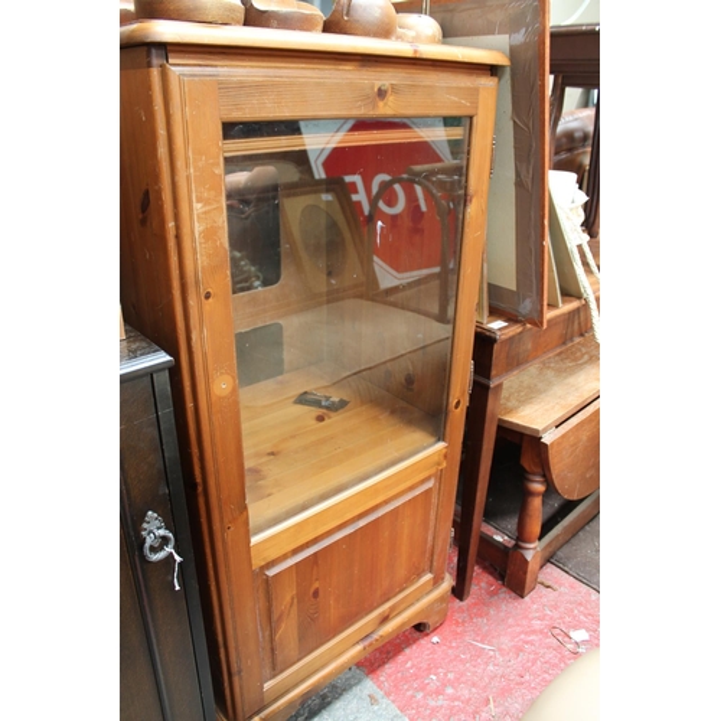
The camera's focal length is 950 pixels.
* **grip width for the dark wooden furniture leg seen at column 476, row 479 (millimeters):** 56
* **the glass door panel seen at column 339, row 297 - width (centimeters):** 42.2
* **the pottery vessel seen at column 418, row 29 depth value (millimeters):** 1545
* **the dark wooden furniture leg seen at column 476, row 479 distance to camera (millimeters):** 2033
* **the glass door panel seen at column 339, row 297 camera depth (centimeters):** 193.8
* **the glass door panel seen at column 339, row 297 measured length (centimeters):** 73.8
